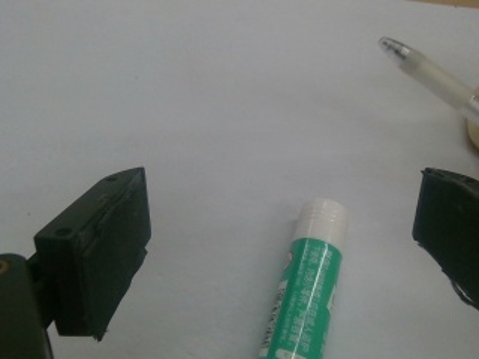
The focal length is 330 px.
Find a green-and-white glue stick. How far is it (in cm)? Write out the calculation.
Pixel: (303, 308)
Edge pixels: (281, 275), (334, 290)
Apparent size = √((334 − 281)² + (290 − 275)²) = 55 px
Physical size ≈ 2.4 cm
Depth = focal length × physical size / apparent size = 330 × 2.4 / 55 = 14.4 cm
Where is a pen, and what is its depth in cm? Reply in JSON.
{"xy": [440, 83], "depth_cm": 16.7}
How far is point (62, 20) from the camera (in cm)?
22.7
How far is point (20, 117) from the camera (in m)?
0.18
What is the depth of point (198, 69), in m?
0.23
